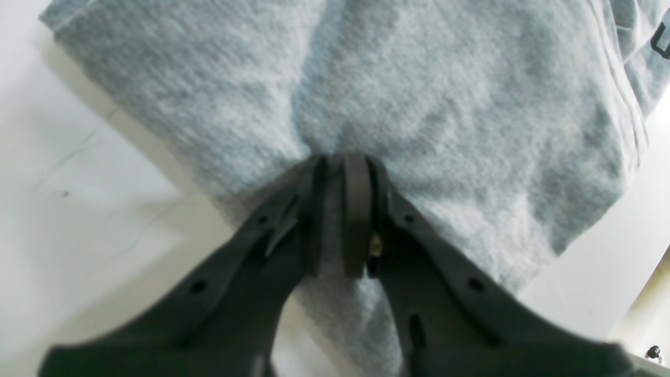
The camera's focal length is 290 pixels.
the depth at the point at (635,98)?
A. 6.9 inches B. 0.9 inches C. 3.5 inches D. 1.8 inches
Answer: A
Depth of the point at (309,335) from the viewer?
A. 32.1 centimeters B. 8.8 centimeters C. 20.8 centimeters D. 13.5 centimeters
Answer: D
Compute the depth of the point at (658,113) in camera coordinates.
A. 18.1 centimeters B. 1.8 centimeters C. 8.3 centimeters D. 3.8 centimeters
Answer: A
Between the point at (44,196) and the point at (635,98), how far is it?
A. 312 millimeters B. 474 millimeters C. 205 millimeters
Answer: A
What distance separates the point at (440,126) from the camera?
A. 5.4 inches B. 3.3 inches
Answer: A
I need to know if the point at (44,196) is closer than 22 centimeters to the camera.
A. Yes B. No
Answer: A
